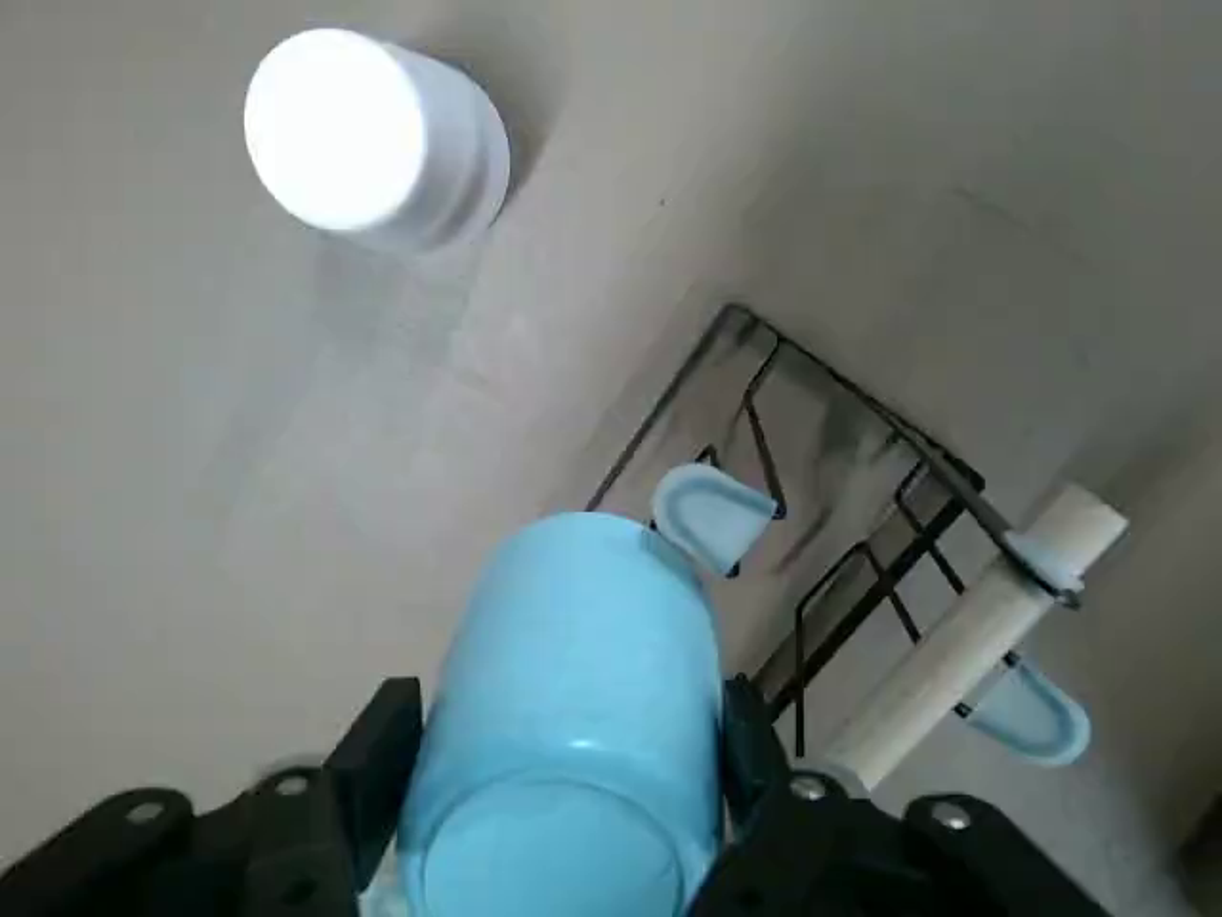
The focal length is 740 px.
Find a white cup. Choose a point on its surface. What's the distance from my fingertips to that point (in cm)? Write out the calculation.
Where the fingertips would meet: pixel (575, 709), depth ≈ 15.6 cm
White cup: pixel (375, 142), depth ≈ 21.9 cm
Ahead = object depth - fingertip depth = 21.9 - 15.6 = 6.3 cm
Right of the fingertips ≈ -6.3 cm
Down from the fingertips ≈ -14.8 cm
Total distance = √(ahead² + right² + down²) = √(6.3² + (-6.3)² + (-14.8)²) = 17.3 cm
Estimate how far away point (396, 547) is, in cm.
34.7
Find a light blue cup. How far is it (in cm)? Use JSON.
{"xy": [566, 793], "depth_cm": 11.8}
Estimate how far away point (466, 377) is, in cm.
32.2
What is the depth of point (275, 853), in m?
0.08
